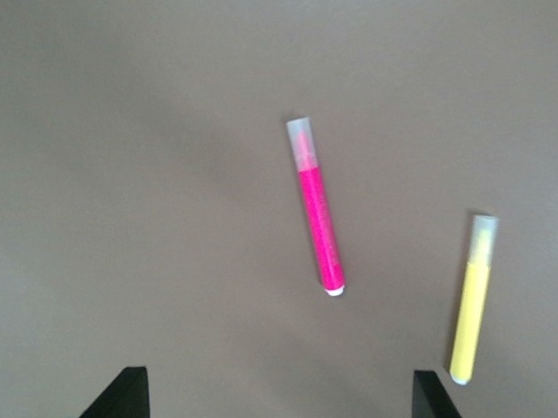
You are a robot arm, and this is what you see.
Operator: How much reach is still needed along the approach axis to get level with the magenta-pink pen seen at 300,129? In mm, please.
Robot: 163 millimetres
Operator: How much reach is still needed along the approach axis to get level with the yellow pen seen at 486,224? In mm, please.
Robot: 156 millimetres
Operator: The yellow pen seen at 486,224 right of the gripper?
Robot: yes
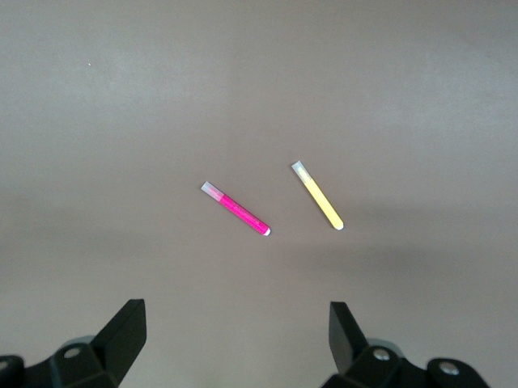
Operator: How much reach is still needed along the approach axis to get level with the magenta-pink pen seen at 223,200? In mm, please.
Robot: 346 millimetres
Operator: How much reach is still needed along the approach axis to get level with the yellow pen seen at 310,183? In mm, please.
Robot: 342 millimetres
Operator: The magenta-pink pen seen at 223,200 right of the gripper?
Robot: no
